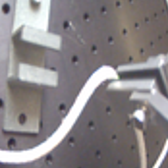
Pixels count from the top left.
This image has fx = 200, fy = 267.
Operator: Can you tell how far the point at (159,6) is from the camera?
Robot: 27.1 centimetres, roughly.
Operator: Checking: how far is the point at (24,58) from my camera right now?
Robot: Maybe 14.9 centimetres.
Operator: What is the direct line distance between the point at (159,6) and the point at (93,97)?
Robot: The distance is about 15.6 centimetres.
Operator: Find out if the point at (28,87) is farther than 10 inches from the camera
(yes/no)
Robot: No
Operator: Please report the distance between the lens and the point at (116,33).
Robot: Maybe 21.5 centimetres.
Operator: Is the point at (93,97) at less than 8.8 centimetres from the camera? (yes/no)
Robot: No
